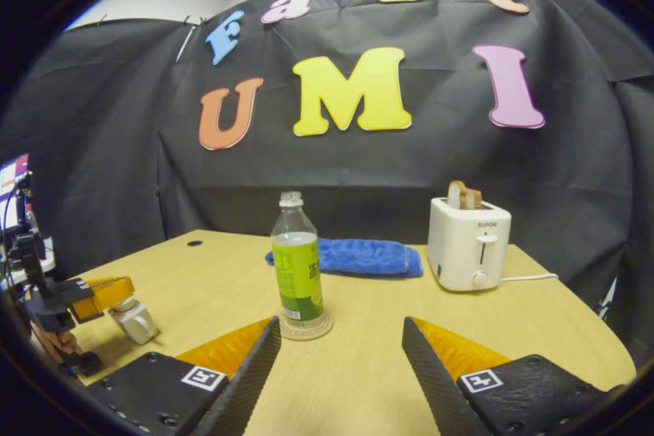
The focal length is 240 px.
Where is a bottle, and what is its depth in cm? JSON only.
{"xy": [292, 234], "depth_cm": 28.7}
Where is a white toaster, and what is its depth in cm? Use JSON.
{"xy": [468, 230], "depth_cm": 36.9}
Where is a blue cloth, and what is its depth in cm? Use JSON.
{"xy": [349, 257], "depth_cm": 55.0}
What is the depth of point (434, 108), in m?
0.57
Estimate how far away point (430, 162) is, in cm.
60.6
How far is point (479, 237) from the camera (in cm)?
36.0
